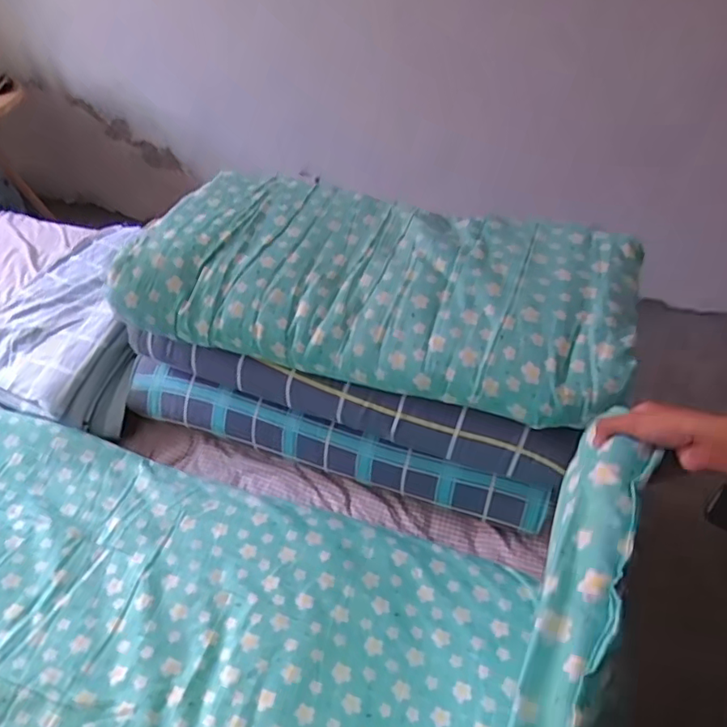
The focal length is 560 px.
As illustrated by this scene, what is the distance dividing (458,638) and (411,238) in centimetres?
68.4

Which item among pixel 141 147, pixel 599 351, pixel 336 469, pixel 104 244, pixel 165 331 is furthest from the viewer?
pixel 141 147

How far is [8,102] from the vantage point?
1763 mm

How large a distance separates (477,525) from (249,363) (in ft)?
1.73

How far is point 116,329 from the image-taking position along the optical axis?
1.14 meters

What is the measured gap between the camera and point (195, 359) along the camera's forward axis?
106.1 cm

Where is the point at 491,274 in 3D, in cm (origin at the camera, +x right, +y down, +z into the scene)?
(21.0, -14.6, 92.7)

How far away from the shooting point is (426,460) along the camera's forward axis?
101.6 cm

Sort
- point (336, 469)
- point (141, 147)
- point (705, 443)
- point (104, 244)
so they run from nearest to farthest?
point (705, 443), point (336, 469), point (104, 244), point (141, 147)

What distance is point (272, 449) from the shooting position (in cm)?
114.1

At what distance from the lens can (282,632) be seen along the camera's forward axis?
90.1 cm

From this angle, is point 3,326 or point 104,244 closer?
point 3,326

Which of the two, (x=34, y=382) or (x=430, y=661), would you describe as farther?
(x=34, y=382)

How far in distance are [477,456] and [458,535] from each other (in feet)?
0.69

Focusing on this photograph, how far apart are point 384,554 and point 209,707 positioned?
1.185ft

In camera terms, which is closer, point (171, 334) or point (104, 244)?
point (171, 334)

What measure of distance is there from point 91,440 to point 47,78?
1.69 metres

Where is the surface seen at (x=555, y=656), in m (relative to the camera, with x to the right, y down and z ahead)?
(0.157, 0.239, 0.460)

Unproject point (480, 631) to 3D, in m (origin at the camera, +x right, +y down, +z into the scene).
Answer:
(0.191, 0.438, 0.922)

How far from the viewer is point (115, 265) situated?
96.8 centimetres

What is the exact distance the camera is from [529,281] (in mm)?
906

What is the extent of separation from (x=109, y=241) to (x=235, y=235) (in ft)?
2.02

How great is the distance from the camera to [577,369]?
31.76 inches
